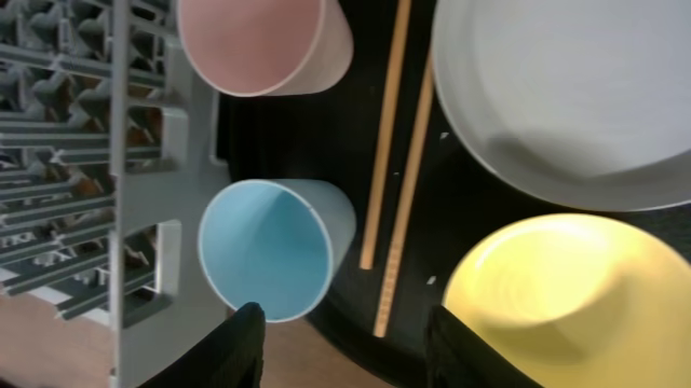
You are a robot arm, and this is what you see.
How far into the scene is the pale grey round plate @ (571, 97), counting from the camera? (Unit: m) approximately 0.198 m
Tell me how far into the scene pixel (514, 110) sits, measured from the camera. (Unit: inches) approximately 8.2 in
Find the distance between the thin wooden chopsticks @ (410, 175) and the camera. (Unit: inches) approximately 9.0 in
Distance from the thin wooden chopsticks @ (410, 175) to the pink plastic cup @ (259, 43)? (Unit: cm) approximately 12.1 cm
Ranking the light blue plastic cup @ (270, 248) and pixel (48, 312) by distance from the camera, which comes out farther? pixel (48, 312)
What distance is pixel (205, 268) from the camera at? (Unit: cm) approximately 18.9 cm
